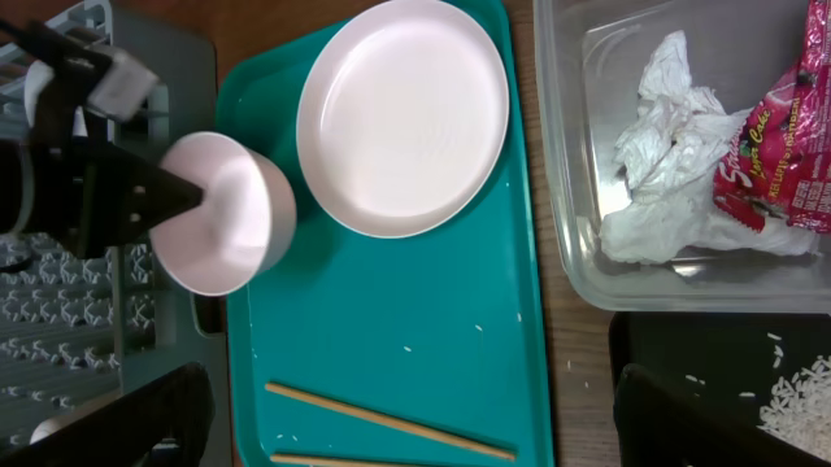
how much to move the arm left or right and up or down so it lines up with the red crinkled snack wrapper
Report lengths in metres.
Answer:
Right by 0.172 m, up by 0.015 m.
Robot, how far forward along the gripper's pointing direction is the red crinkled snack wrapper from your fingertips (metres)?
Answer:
0.124 m.
